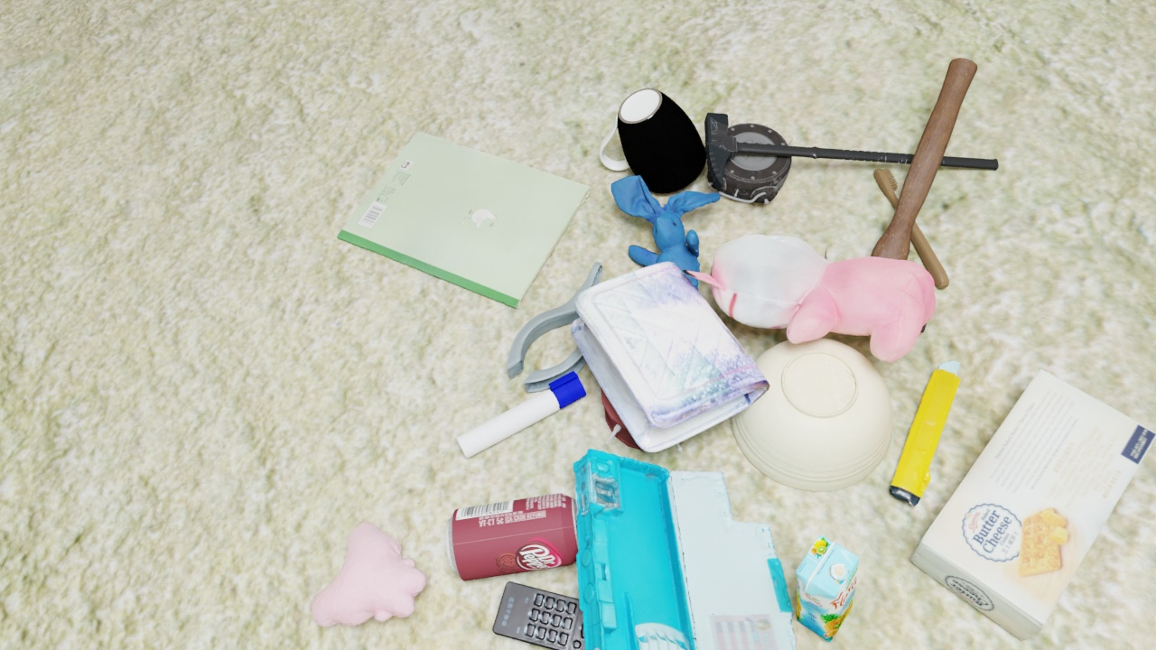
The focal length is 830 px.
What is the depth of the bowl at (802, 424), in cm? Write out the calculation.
Opposite edges: (731, 420), (892, 420)
Actual size across the view ≈ 14.8 cm
Size in the image = 892 − 731 = 161 px
Distance from the camera = focal length × actual size ÷ size in the image = 830 × 14.8 ÷ 161 = 76.3 cm
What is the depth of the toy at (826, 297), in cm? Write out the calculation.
Opposite edges: (689, 272), (927, 320)
Actual size across the view ≈ 22.6 cm
Size in the image = √((927 − 689)² + (320 − 272)²) = 243 px
Distance from the camera = focal length × actual size ÷ size in the image = 830 × 22.6 ÷ 243 = 77.2 cm
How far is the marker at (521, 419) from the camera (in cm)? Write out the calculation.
Opposite edges: (460, 448), (581, 381)
Actual size across the view ≈ 13.7 cm
Size in the image = √((581 − 460)² + (448 − 381)²) = 138 px
Distance from the camera = focal length × actual size ÷ size in the image = 830 × 13.7 ÷ 138 = 82.4 cm
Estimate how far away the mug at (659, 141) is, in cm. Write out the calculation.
Opposite edges: (616, 119), (704, 167)
Actual size across the view ≈ 11.3 cm
Size in the image = √((704 − 616)² + (167 − 119)²) = 100 px
Distance from the camera = focal length × actual size ÷ size in the image = 830 × 11.3 ÷ 100 = 93.8 cm
